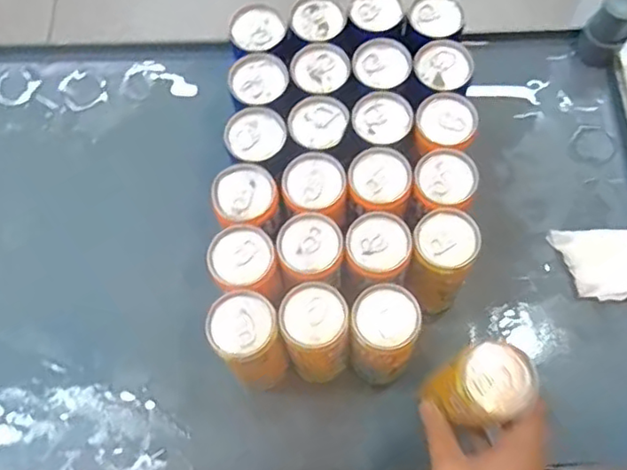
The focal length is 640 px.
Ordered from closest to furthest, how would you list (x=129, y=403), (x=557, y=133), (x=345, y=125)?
(x=345, y=125) → (x=129, y=403) → (x=557, y=133)

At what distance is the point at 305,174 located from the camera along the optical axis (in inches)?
21.84

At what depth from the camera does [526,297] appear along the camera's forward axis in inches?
26.03

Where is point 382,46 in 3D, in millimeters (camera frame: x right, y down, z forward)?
(65, -176, 589)

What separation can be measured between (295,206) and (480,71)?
310 mm

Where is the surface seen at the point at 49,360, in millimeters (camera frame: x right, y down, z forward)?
(-276, 131, 681)

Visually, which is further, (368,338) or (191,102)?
(191,102)

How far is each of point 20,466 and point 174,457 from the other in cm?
14.4

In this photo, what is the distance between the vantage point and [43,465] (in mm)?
613

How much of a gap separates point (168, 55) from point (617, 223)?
55.1 cm

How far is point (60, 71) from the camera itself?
77.4 centimetres

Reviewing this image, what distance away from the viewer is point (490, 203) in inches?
27.23

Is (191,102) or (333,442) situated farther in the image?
(191,102)

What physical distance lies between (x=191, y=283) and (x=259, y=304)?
0.637 ft

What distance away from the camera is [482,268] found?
679 millimetres

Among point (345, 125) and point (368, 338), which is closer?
point (368, 338)

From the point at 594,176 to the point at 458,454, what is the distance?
0.387 meters

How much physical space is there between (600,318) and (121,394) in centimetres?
48.8

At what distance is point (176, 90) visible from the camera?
759mm

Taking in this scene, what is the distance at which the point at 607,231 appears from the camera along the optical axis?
655 millimetres

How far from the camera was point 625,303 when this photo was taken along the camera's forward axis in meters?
0.628

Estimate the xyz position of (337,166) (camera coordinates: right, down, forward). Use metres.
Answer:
(0.021, -0.061, 0.560)

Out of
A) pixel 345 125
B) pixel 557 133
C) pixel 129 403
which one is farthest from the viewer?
pixel 557 133
